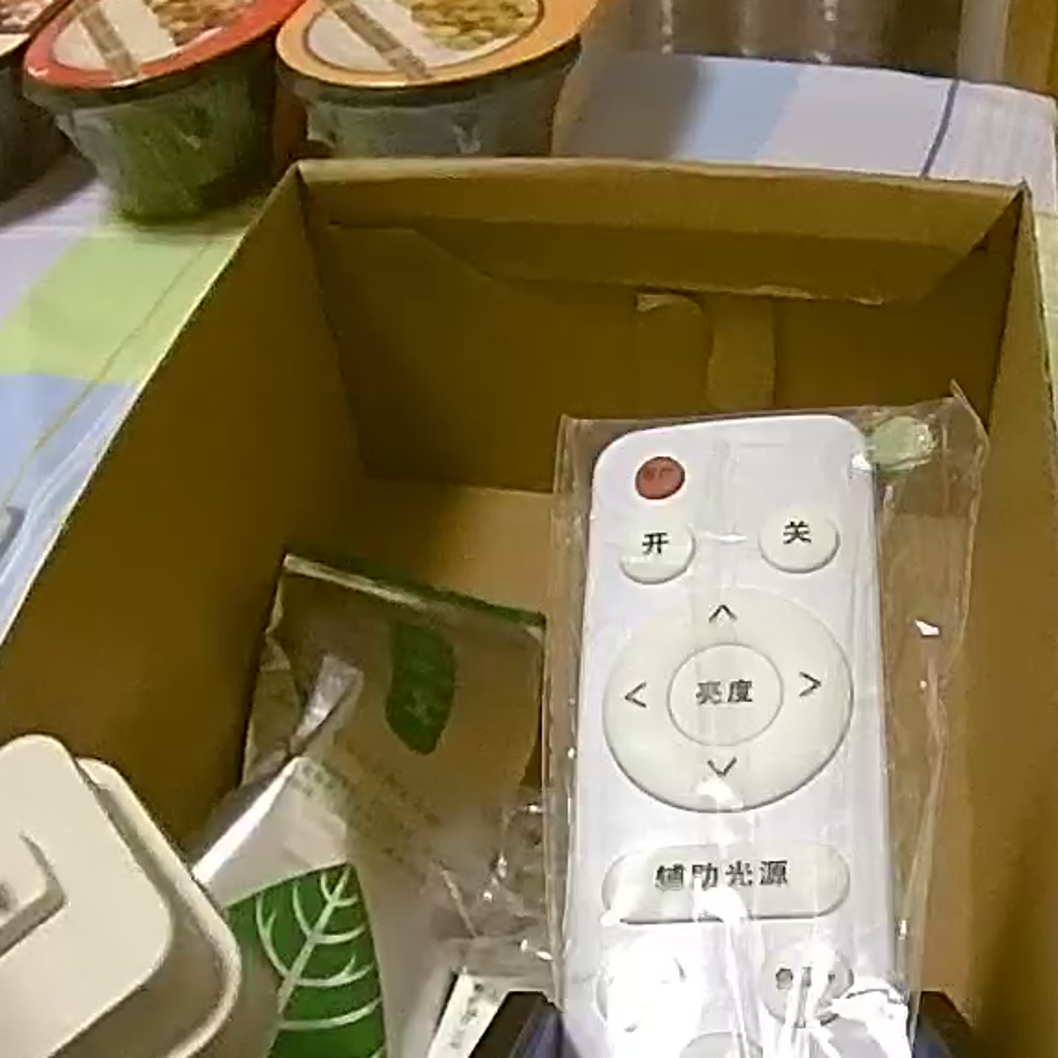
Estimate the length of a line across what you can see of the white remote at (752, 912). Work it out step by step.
Real size ≈ 3.6 cm
Edge pixels: (561, 912), (893, 912)
Apparent size = 893 - 561 = 332 px
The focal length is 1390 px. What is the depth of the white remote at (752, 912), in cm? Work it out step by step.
Distance from the camera = focal length × real size / apparent size = 1390 × 3.6 / 332 = 15.1 cm
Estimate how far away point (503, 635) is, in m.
0.401
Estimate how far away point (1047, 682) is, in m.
0.265
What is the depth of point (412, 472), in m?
0.453
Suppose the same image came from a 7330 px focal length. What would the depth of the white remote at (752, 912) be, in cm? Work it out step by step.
Distance from the camera = focal length × real size / apparent size = 7330 × 3.6 / 332 = 79.5 cm
